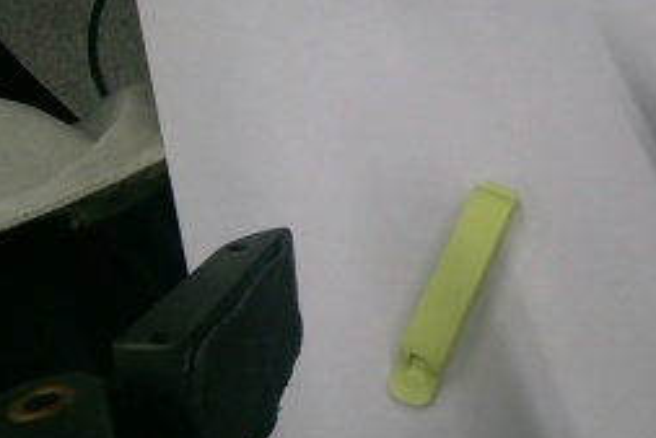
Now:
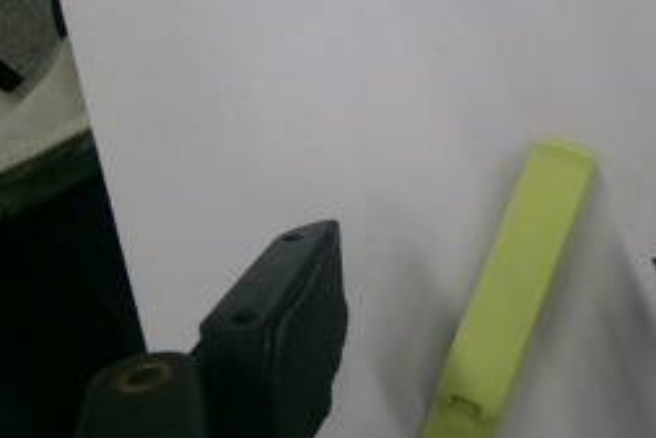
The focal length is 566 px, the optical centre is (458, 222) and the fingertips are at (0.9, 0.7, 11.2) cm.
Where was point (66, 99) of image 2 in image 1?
[131, 138]
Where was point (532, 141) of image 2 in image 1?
[475, 184]
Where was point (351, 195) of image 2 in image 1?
[343, 217]
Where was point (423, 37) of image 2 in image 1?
[403, 105]
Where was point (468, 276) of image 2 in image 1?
[422, 279]
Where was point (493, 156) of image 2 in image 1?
[447, 195]
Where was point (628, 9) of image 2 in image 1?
[548, 95]
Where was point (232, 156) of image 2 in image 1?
[264, 185]
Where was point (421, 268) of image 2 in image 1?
[388, 273]
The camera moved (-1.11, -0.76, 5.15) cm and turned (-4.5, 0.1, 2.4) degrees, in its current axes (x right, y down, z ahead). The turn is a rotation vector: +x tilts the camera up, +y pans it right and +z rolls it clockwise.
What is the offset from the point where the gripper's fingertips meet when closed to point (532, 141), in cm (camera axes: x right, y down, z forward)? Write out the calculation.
Same point in image 1: (475, 184)
Lens distortion: small
Corrected for the turn = (475, 184) rotated by (4.5, -0.1, -2.4) degrees = (472, 138)
Shift in x = 472 - 532 = -60 px
Pixels from centre = 472 - 458 = 14 px
Depth = (focal length × move right - pixels from centre × move ahead) / shift = (566 × (-1.11) - 14 × 5.15) / (-60) = (-628.26 - 72.1) / (-60) = -700.36 / (-60) = 11.7 cm
Right of the camera = (x - centre x) × depth / focal length = (532 - 458) × 11.7 / 566 = 1.5 cm
Down from the camera = (y - centre y) × depth / focal length = (141 - 222) × 11.7 / 566 = -1.7 cm
Offset = (right, down, depth) - fingertips = (1.5, -1.7, 11.7) - (0.9, 0.7, 11.2) = (0.6, -2.4, 0.5) cm
Between the fingers? no
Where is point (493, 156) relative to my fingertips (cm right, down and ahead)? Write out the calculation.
Same point in image 1: (447, 195)
Lens distortion: small
Corrected for the turn = (447, 195) rotated by (4.5, -0.1, -2.4) degrees = (444, 151)
Shift in x = 444 - 493 = -49 px
Pixels from centre = 444 - 458 = -14 px
Depth = (focal length × move right - pixels from centre × move ahead) / shift = (566 × (-1.11) - (-14) × 5.15) / (-49) = (-628.26 - (-72.1)) / (-49) = -556.16 / (-49) = 11.4 cm
Right of the camera = (x - centre x) × depth / focal length = (493 - 458) × 11.4 / 566 = 0.7 cm
Down from the camera = (y - centre y) × depth / focal length = (156 - 222) × 11.4 / 566 = -1.3 cm
Offset = (right, down, depth) - fingertips = (0.7, -1.3, 11.4) - (0.9, 0.7, 11.2) = (-0.2, -2.0, 0.2) cm
Between the fingers? no
